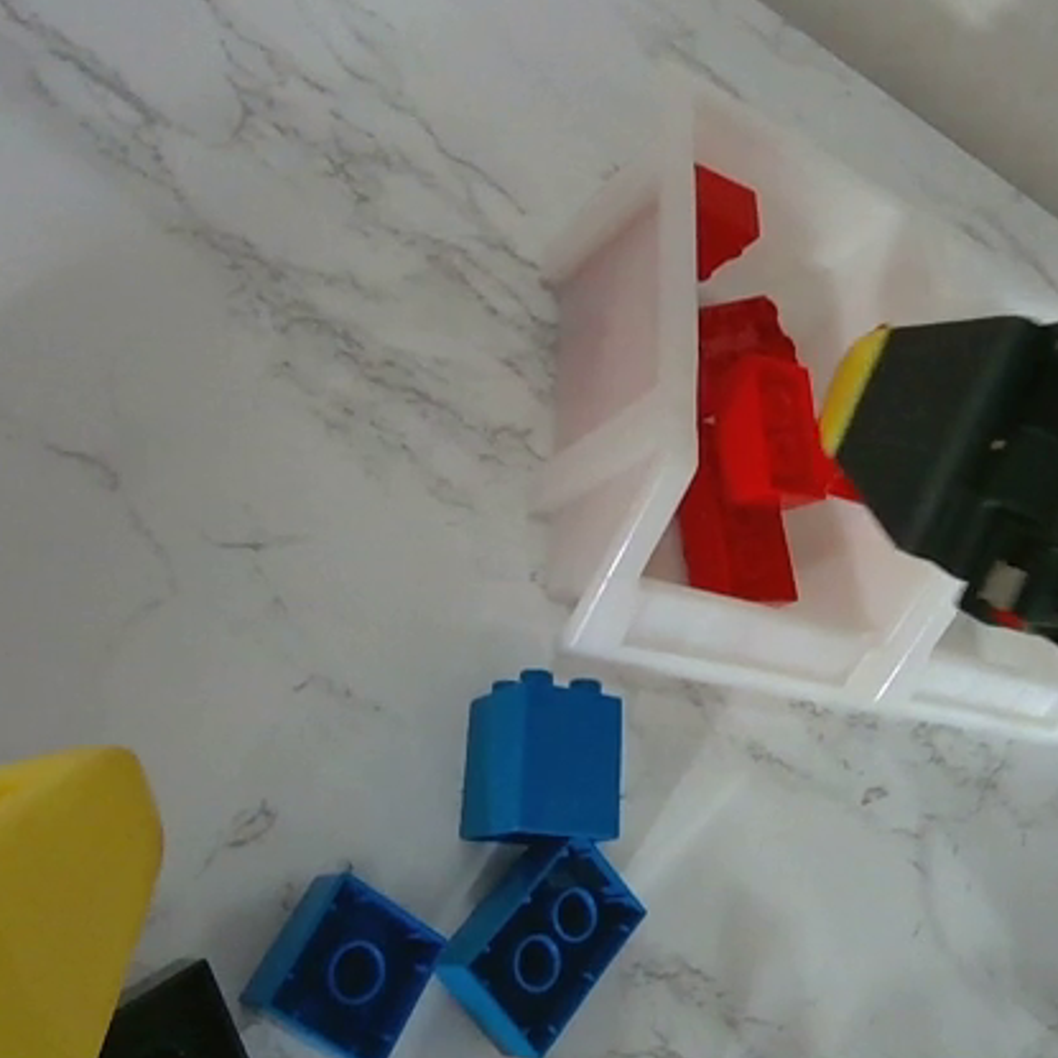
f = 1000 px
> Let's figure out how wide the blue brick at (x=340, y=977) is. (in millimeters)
35 mm
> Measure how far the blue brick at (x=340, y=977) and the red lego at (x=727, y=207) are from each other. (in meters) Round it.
0.25 m
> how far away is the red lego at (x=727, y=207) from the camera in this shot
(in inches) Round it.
13 in
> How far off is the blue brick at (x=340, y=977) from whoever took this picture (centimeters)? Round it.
22 cm
